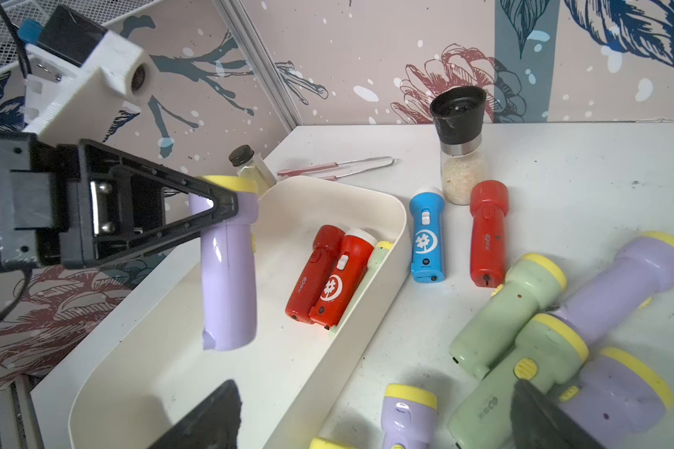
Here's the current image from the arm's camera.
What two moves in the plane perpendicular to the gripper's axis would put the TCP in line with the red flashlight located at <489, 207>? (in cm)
right by 13.0cm, down by 2.3cm
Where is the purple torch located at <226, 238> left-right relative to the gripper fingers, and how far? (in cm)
left by 10.4cm
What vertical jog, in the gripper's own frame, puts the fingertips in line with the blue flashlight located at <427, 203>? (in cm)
down by 3.1cm
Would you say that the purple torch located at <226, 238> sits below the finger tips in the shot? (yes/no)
no
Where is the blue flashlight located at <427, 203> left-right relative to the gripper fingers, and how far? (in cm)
right by 6.4cm
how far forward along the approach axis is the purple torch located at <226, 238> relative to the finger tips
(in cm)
approx. 10.3cm
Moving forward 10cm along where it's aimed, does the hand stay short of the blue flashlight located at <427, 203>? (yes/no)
yes
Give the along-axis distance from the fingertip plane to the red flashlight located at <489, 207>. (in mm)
approx. 237mm
